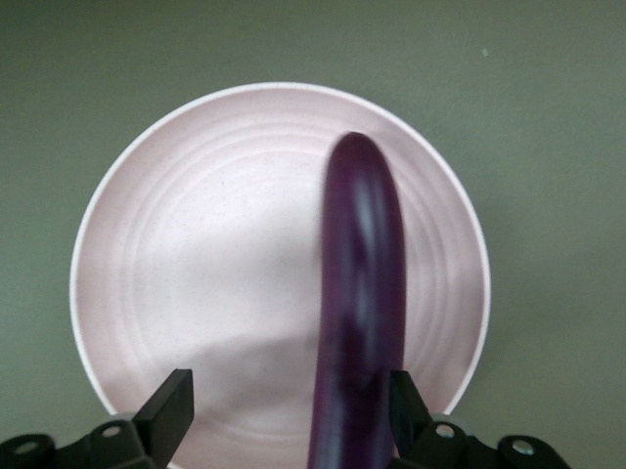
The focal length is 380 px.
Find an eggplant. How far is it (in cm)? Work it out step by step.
Position in the image: (364, 269)
Edges: (322, 299), (405, 304)
Apparent size = sqrt((405 - 322)**2 + (304 - 299)**2) = 83 px
True size ~ 3.5 cm
Distance = focal length * true size / apparent size = 380 * 3.5 / 83 = 16.0 cm
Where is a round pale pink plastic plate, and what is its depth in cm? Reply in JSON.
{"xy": [197, 259], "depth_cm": 19.6}
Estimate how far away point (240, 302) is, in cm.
19.7
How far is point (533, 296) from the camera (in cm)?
20.4
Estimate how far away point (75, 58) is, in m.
0.20
